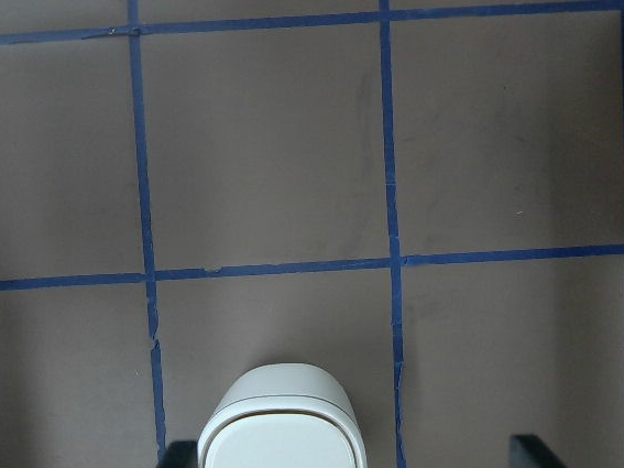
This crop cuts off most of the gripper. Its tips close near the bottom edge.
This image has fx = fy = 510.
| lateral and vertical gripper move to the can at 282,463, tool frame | Left 36 millimetres, then down 112 millimetres. |
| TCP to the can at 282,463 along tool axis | 214 millimetres. |
